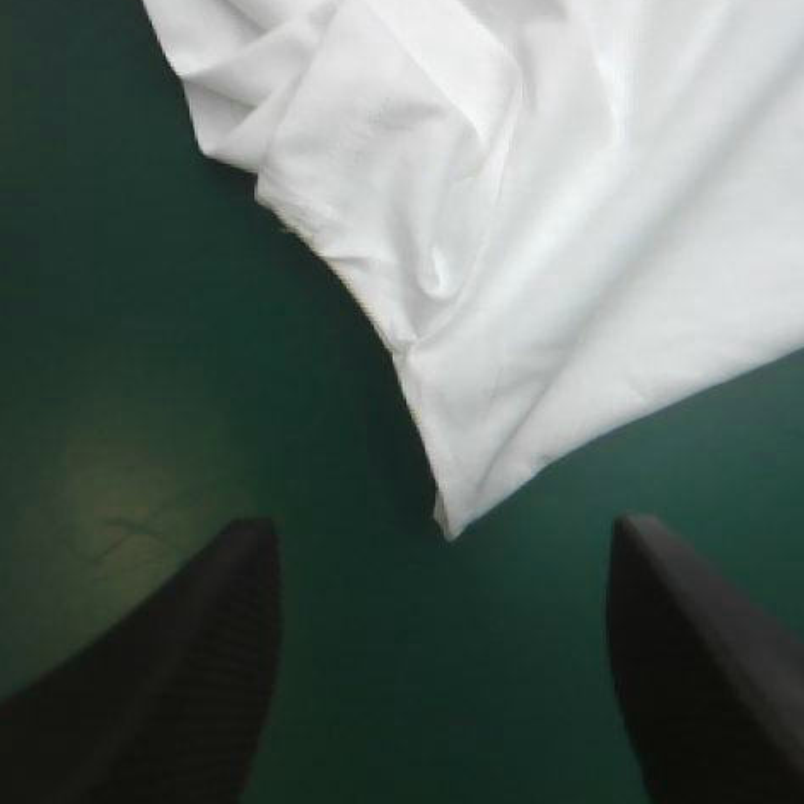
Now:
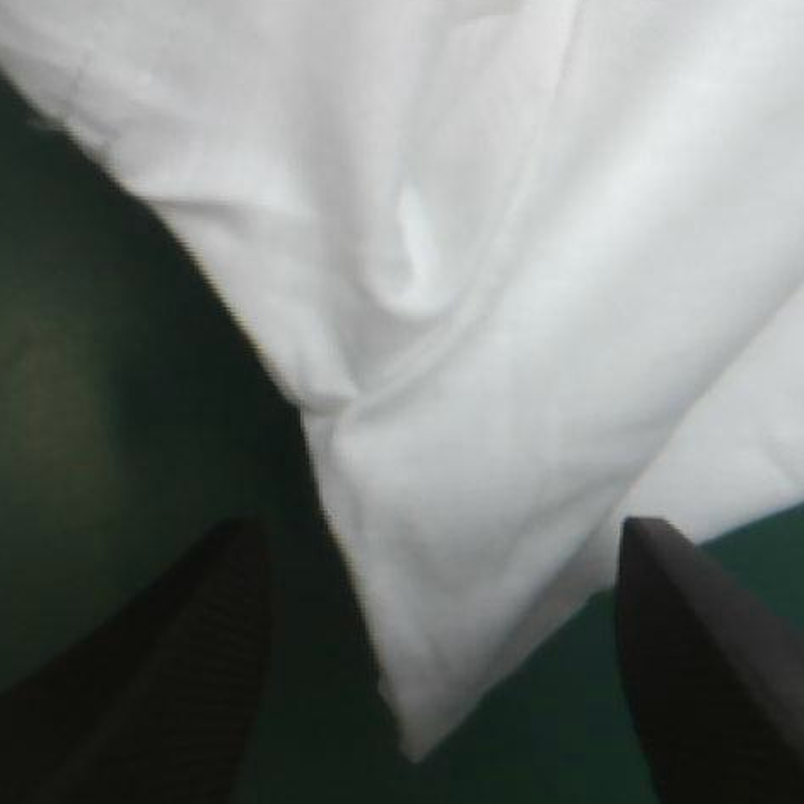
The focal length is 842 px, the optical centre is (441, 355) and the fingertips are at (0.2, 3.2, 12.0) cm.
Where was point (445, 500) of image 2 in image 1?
[457, 383]
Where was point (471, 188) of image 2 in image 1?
[463, 244]
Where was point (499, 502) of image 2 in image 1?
[481, 383]
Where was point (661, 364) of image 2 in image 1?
[553, 319]
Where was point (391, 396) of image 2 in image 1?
[431, 338]
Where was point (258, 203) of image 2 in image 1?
[373, 257]
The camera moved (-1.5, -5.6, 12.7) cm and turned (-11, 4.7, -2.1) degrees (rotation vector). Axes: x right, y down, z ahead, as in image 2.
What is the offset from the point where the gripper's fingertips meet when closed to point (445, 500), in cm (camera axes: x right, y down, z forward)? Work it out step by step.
In image 1: (457, 383)
Lens distortion: small
With the camera's turn undone = (457, 383) rotated by (11, -4.7, 2.1) degrees = (389, 219)
Parallax in y = 219 − 500 = -281 px
Pixels from centre = 219 − 355 = -136 px
Depth = (focal length × move down − pixels from centre × move ahead) / parallax = (842 × (-5.6) − (-136) × 12.7) / (-281) = (-4715.2 − (-1727.2)) / (-281) = -2988 / (-281) = 10.6 cm
Right of the camera = (x − centre x) × depth / focal length = (445 − 441) × 10.6 / 842 = 0.1 cm
Down from the camera = (y − centre y) × depth / focal length = (500 − 355) × 10.6 / 842 = 1.8 cm
From the fingertips = (right, down, depth) − fingertips = (0.1, 1.8, 10.6) − (0.2, 3.2, 12.0) = (-0.1, -1.4, -1.4) cm
Between the fingers? maybe
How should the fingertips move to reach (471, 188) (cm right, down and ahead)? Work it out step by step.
In image 1: (463, 244)
Lens distortion: small
With the camera's turn undone = (463, 244) rotated by (11, -4.7, 2.1) degrees = (400, 72)
Parallax in y = 72 − 188 = -116 px
Pixels from centre = 72 − 355 = -283 px
Depth = (focal length × move down − pixels from centre × move ahead) / parallax = (842 × (-5.6) − (-283) × 12.7) / (-116) = (-4715.2 − (-3594.1)) / (-116) = -1121.1 / (-116) = 9.7 cm
Right of the camera = (x − centre x) × depth / focal length = (471 − 441) × 9.7 / 842 = 0.3 cm
Down from the camera = (y − centre y) × depth / focal length = (188 − 355) × 9.7 / 842 = -1.9 cm
From the fingertips = (right, down, depth) − fingertips = (0.3, -1.9, 9.7) − (0.2, 3.2, 12.0) = (0.1, -5.1, -2.3) cm
Between the fingers? no
